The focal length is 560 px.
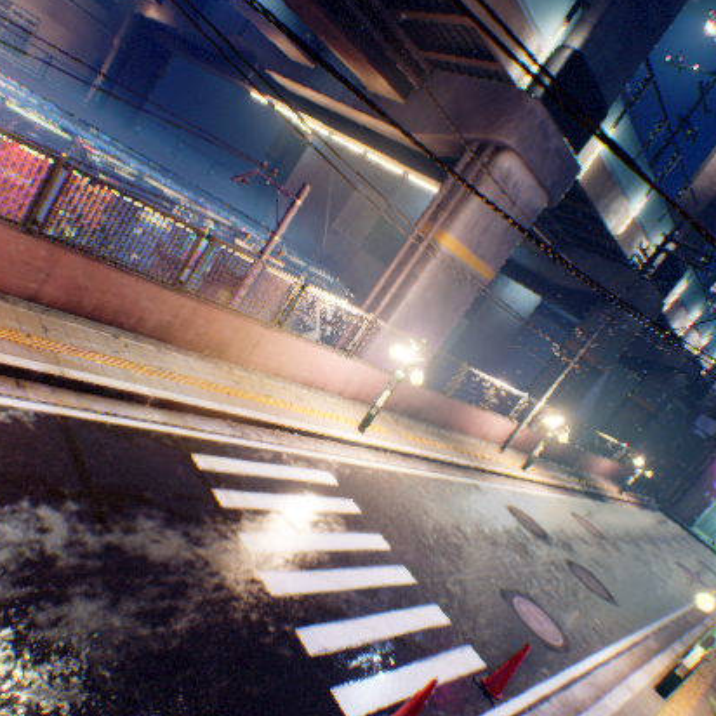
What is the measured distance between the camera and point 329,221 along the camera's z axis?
110 feet

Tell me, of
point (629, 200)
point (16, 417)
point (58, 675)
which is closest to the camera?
point (58, 675)

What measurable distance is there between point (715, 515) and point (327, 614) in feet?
141

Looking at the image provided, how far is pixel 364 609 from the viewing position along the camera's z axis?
288 inches

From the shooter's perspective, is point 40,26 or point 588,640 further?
point 40,26

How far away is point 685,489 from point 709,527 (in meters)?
4.49

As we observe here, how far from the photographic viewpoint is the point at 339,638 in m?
6.50

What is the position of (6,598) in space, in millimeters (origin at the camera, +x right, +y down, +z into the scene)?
(-2838, 1937, 4393)

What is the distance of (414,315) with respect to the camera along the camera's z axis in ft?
56.0

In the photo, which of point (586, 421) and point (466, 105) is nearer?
point (466, 105)

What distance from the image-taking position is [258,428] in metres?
10.1

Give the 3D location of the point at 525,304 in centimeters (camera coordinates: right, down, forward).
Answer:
(1178, -375, 3974)

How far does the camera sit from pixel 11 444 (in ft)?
19.4

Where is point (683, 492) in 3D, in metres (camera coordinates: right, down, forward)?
(21.97, 9.12, 38.47)

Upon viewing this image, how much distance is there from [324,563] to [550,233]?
22.9 metres

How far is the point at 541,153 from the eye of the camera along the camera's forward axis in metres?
16.1

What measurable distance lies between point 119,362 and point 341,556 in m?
4.53

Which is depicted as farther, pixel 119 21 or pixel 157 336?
pixel 119 21

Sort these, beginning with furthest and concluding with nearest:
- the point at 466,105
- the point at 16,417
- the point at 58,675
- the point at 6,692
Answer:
the point at 466,105 → the point at 16,417 → the point at 58,675 → the point at 6,692

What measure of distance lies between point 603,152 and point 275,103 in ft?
47.3

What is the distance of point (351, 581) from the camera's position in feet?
25.3

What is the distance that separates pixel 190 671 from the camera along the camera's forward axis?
4873 mm

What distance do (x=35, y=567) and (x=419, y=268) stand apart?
13346 mm
